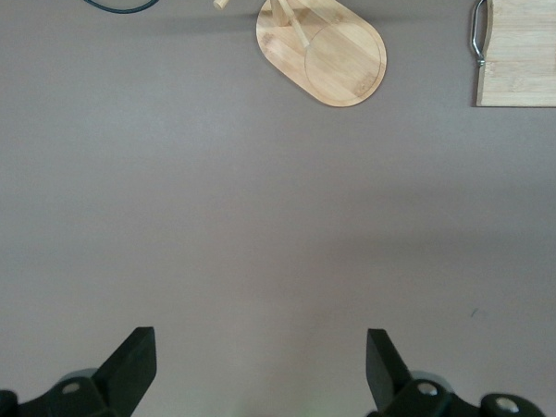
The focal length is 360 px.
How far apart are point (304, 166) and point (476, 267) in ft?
1.16

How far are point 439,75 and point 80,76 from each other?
1.930 ft

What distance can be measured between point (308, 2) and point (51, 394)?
1.962 feet

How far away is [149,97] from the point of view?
599 millimetres

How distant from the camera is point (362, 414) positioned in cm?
67.9

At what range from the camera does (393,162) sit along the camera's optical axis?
0.60 meters

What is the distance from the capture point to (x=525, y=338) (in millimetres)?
639

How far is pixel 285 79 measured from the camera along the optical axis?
58.5cm

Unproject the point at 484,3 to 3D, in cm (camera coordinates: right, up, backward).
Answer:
(31.9, 31.8, -55.0)

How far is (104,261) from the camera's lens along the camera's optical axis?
0.65m

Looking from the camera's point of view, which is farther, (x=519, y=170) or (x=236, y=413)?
(x=236, y=413)

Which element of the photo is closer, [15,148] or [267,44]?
[267,44]

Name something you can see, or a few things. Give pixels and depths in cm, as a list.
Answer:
- rack [322, 53]: 56.8 cm

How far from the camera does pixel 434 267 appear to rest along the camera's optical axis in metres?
0.62

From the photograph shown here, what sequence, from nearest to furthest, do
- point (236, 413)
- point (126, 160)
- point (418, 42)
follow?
point (418, 42), point (126, 160), point (236, 413)

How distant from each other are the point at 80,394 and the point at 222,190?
0.52 metres

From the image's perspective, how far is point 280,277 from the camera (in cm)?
64.0

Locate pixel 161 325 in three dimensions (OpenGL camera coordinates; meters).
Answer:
(-0.217, -0.217, -0.665)
